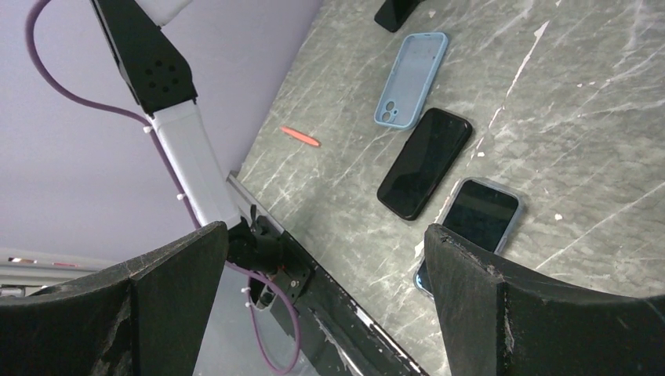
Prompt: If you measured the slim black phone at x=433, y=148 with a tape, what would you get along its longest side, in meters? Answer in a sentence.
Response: From one end to the other, the slim black phone at x=433, y=148 is roughly 0.149 m.

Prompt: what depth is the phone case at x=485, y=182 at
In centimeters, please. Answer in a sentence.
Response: From where the picture was taken, the phone case at x=485, y=182 is about 40.4 cm away.

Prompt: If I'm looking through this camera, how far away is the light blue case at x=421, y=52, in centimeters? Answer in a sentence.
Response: The light blue case at x=421, y=52 appears at a camera distance of 52.0 cm.

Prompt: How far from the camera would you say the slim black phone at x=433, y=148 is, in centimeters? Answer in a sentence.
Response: Measured from the camera, the slim black phone at x=433, y=148 is 45.2 cm away.

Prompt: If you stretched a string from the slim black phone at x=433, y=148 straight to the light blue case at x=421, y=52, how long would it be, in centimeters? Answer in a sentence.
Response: A straight line from the slim black phone at x=433, y=148 to the light blue case at x=421, y=52 would be 16.9 cm long.

